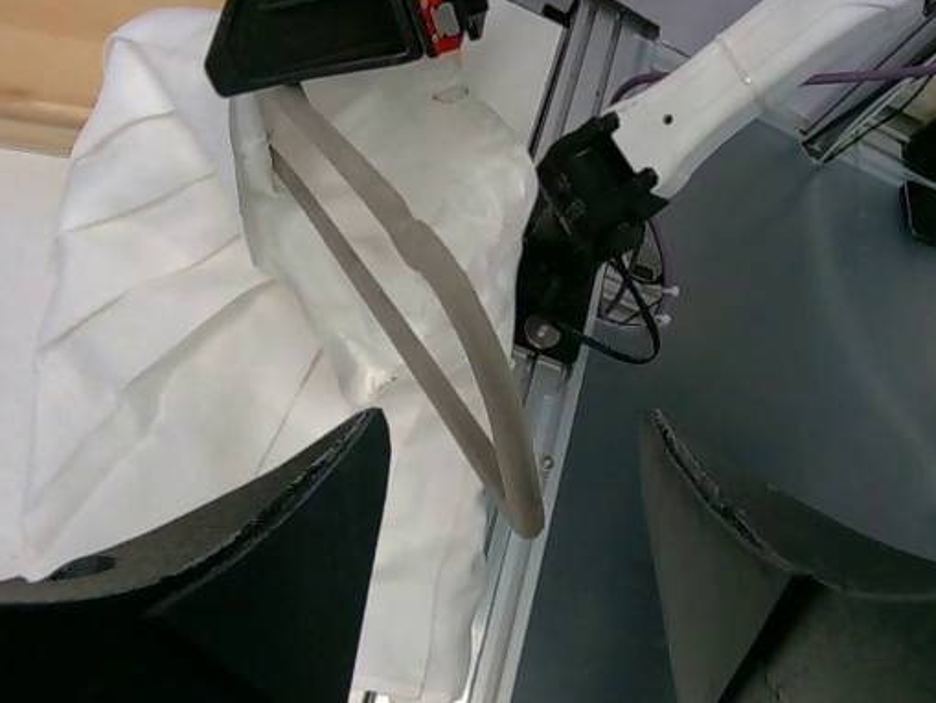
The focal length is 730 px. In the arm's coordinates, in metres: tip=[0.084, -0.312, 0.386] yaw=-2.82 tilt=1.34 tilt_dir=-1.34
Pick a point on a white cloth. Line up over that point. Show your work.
White cloth: at (186, 370)
Spot straight below the gripper: (335, 595)
Gap right in the image ≈ -0.115 m
Gap up in the image ≈ 0.135 m
Image right, in the arm's axes = (cos(yaw), sin(yaw)) = (cos(-2.82), sin(-2.82)) = (-0.949, -0.316)
Image up, in the arm's axes = (-sin(yaw), cos(yaw)) = (0.316, -0.949)
Move = gap right · image right + gap up · image up = -0.115 · (-0.949, -0.316) + 0.135 · (0.316, -0.949) = (0.152, -0.092) m
New position = tip + move = (0.084, -0.312) + (0.152, -0.092) = (0.236, -0.404) m
Length of the move = √(0.152² + (-0.092)²) = 0.178 m
Lined up to begin with (within 0.02 m)? 0.178 ≥ 0.02, so no
